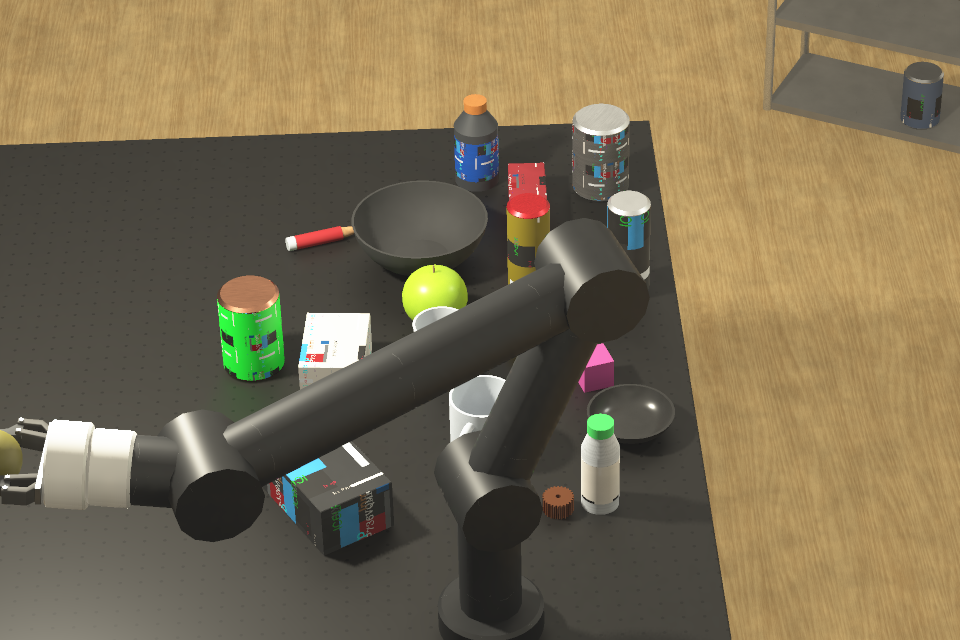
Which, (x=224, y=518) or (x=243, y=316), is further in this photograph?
(x=243, y=316)

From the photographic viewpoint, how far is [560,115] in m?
5.238

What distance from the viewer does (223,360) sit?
3280mm

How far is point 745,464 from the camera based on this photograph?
439.2 cm

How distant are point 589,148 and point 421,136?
0.290 meters

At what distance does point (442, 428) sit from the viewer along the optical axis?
319.2 centimetres

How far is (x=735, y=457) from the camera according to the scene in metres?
4.407

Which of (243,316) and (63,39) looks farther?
(63,39)

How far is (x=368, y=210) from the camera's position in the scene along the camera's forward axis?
11.404 ft

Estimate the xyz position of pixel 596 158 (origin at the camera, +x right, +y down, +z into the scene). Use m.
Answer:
(0.151, -0.209, 3.516)

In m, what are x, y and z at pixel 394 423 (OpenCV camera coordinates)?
(-0.101, 0.122, 3.202)

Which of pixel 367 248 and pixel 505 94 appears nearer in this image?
pixel 367 248

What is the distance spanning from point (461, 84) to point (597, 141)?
1.860 m

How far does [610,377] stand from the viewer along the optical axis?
324.0cm

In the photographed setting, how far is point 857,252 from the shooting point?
4.855 m

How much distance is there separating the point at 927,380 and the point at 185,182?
1506 mm

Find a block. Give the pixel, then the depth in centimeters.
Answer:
[598, 370], 322.7 centimeters

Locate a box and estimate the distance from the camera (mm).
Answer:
(332, 344), 3238 mm

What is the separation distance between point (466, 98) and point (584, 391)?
0.500 meters
